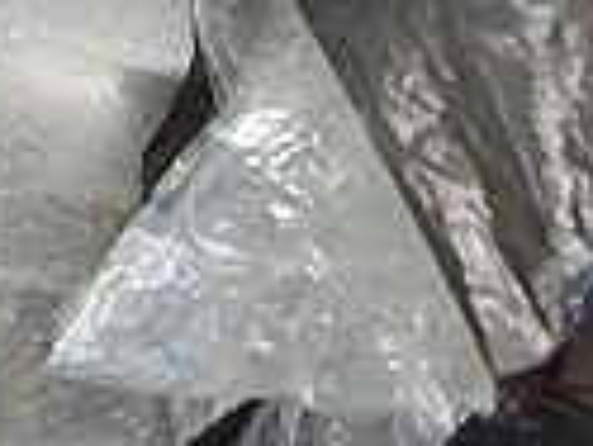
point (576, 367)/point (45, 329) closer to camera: Point (576, 367)
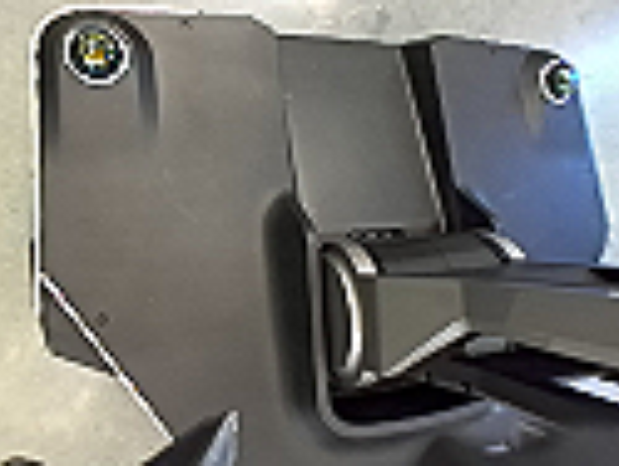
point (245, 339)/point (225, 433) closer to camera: Point (225, 433)
